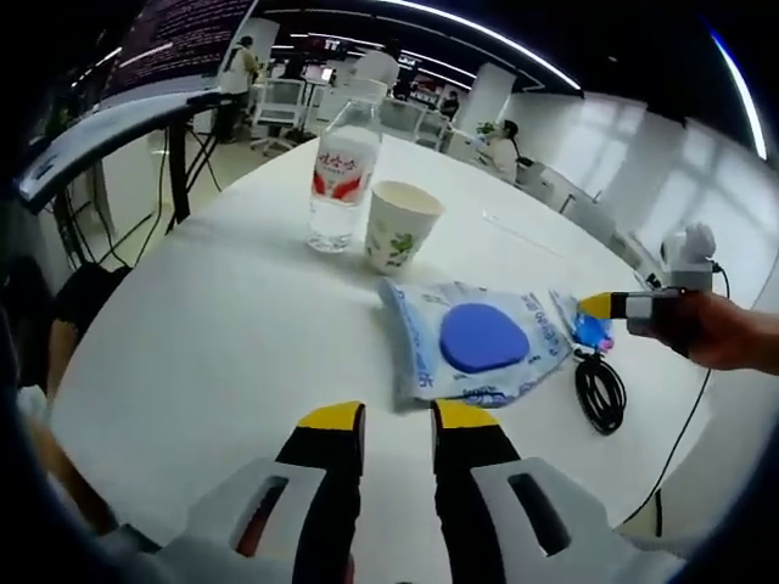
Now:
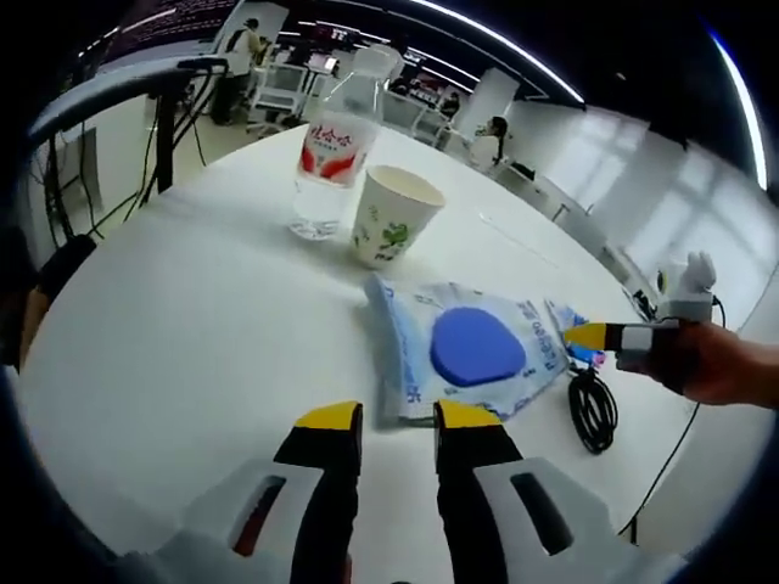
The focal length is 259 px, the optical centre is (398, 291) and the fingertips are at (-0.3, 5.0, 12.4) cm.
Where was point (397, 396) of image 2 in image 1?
[410, 381]
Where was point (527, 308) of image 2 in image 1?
[530, 300]
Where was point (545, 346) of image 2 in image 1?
[549, 333]
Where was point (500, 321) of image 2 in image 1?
[505, 314]
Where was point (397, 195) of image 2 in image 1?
[400, 209]
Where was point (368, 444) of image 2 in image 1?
[383, 432]
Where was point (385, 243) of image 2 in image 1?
[394, 251]
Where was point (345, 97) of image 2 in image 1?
[346, 125]
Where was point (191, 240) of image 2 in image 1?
[215, 261]
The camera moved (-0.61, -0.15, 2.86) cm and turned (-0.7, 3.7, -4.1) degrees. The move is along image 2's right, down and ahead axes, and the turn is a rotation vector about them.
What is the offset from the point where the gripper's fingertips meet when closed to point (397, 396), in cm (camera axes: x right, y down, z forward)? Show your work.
In image 1: (410, 381)
Lens distortion: too large to triangulate
Depth by eye ~ 14.2 cm
Right of the camera ~ 0.0 cm
Down from the camera ~ 6.1 cm
From the fingertips = (right, down, depth) - fingertips = (0.0, 6.1, 14.2) - (-0.3, 5.0, 12.4) = (0.3, 1.1, 1.8) cm
Between the fingers? no
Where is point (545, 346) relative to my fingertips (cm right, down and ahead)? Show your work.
In image 1: (549, 333)
Lens distortion: significant, but it mostly cancels in the depth
Corrected for the turn = (549, 333) rotated by (0.7, -3.7, 4.1) degrees = (524, 338)
Parallax in x = 524 - 545 = -21 px
Pixels from centre = 524 - 398 = 126 px
Depth = (focal length * move right - pixels from centre * move ahead) / parallax = (259 * (-0.61) - 126 * 2.86) / (-21) = (-157.99 - 360.36) / (-21) = -518.35 / (-21) = 24.7 cm
Right of the camera ~ 16.2 cm
Down from the camera ~ 6.0 cm
From the fingertips = (right, down, depth) - fingertips = (16.2, 6.0, 24.7) - (-0.3, 5.0, 12.4) = (16.5, 1.0, 12.3) cm
Between the fingers? no
